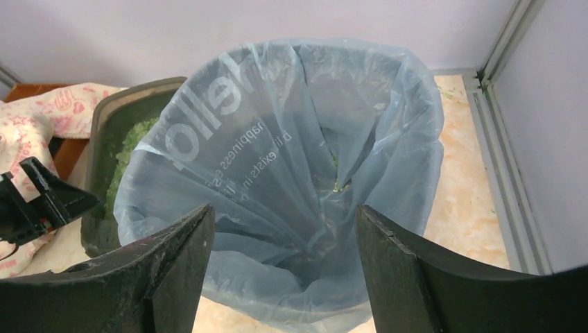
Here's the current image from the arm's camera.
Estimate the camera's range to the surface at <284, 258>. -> The surface at <284, 258> sits about 38.8 cm away.
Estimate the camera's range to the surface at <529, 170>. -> The surface at <529, 170> sits about 53.1 cm away.
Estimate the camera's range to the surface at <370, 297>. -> The surface at <370, 297> sits about 12.3 cm away.
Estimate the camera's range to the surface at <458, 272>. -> The surface at <458, 272> sits about 6.5 cm away.
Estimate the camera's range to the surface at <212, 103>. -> The surface at <212, 103> sits about 32.7 cm away.
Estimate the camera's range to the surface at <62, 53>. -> The surface at <62, 53> sits about 72.7 cm away.
